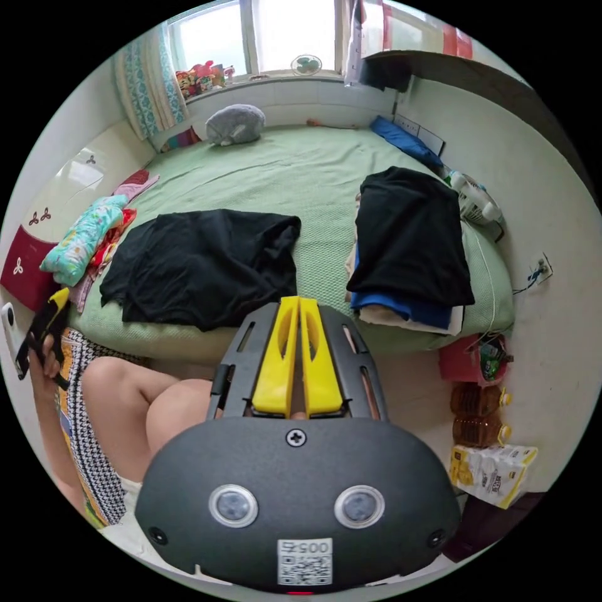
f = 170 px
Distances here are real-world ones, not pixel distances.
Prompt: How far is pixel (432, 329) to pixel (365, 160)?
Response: Approximately 79.7 centimetres.

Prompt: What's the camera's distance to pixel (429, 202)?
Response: Approximately 26.8 centimetres.

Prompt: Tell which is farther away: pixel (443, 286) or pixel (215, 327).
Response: Pixel (215, 327).

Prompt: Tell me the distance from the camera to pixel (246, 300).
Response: Approximately 36.6 centimetres.

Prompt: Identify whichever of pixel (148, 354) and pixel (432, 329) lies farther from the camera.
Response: Pixel (148, 354).

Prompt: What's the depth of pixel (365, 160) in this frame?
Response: Approximately 62.4 centimetres.

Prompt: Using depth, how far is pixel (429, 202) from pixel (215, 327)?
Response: Approximately 53.2 centimetres.

